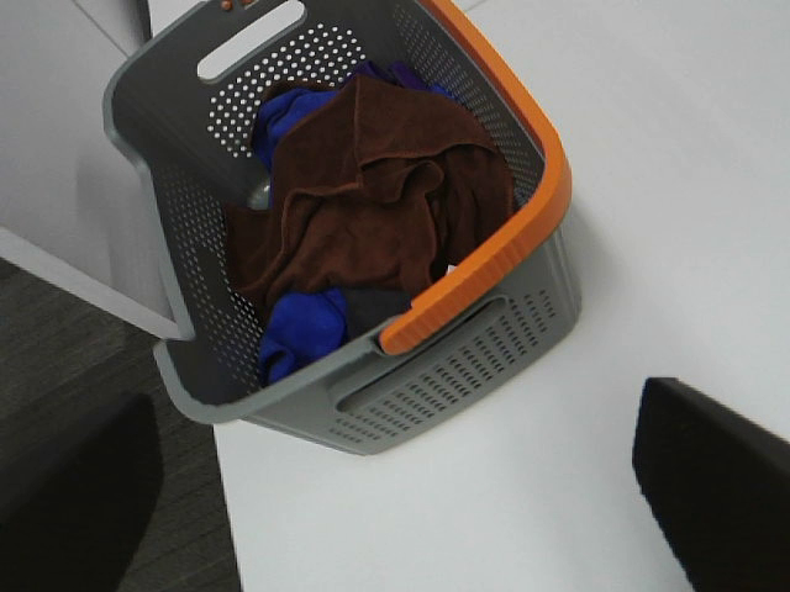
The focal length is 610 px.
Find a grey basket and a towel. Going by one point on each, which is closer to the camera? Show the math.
Grey basket: pixel (457, 371), depth: about 40.3 cm
Towel: pixel (370, 204), depth: about 50.5 cm
Compare the depths: 40.3 < 50.5
Closer: grey basket
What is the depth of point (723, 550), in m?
0.094
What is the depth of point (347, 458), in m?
0.492
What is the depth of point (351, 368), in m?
0.332
